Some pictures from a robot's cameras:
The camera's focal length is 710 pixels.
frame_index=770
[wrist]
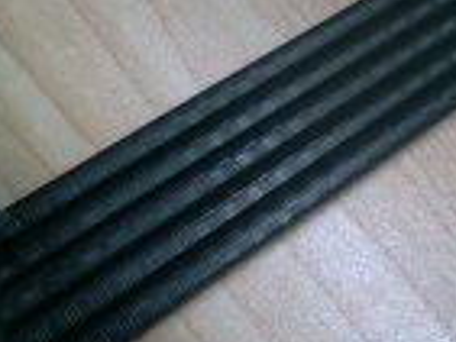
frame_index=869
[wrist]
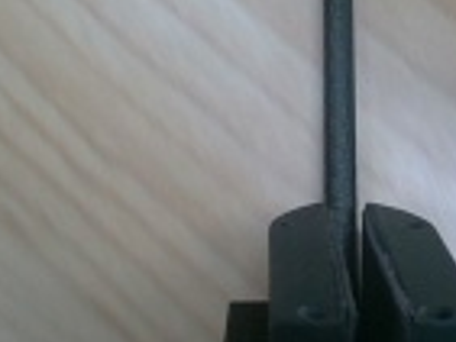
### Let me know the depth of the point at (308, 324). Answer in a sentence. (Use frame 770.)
The point at (308, 324) appears at a camera distance of 4 inches.

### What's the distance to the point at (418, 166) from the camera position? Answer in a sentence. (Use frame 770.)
The point at (418, 166) appears at a camera distance of 4 inches.

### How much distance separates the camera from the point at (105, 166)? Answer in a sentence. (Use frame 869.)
The estimated depth of the point at (105, 166) from the camera is 5 inches.

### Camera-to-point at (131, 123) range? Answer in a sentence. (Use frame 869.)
The point at (131, 123) sits 5 inches from the camera.

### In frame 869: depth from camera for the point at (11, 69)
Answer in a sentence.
The distance between the camera and the point at (11, 69) comes out to 5 inches.

